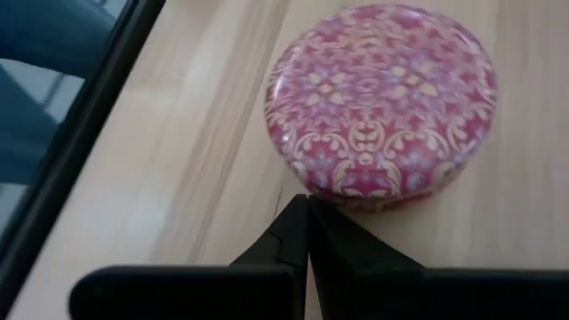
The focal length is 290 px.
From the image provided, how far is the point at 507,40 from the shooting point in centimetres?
11.1

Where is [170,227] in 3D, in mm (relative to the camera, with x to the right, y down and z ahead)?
(-51, 31, 131)

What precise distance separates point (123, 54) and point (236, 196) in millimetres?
127

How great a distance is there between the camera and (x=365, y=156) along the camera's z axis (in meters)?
0.074

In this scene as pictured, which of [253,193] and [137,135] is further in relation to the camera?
[137,135]

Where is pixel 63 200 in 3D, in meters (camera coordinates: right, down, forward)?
(-0.122, 0.023, 0.159)

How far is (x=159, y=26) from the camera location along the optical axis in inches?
7.21

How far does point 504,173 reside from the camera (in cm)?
9.7

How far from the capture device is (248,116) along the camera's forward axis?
0.138 metres

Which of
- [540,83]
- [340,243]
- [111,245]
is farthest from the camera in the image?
[111,245]

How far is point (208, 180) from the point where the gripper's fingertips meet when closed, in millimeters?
52

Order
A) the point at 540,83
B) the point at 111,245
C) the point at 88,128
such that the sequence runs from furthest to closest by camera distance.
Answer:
the point at 88,128
the point at 111,245
the point at 540,83

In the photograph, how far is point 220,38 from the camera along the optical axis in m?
0.161

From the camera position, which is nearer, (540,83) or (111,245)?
(540,83)

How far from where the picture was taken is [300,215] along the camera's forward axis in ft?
0.278

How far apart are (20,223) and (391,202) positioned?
19.1cm

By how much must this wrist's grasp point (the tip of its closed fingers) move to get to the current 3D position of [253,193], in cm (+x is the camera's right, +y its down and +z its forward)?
(-2.3, -0.4, 1.4)

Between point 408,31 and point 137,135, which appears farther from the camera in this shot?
point 137,135

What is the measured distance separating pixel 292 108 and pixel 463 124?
4.5 cm

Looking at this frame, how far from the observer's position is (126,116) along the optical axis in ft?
0.539

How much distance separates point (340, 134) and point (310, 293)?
0.199ft

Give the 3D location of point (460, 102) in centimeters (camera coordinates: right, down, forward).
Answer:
(4.6, -1.5, 7.5)

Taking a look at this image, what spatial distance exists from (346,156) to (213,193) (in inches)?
2.91

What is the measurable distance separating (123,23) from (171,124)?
0.095 m

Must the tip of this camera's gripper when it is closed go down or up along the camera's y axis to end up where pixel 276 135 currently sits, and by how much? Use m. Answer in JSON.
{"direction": "up", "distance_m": 0.025}

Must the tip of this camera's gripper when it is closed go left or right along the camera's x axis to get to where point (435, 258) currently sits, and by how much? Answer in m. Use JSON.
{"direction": "right", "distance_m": 0.040}

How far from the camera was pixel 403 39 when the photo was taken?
0.276 feet
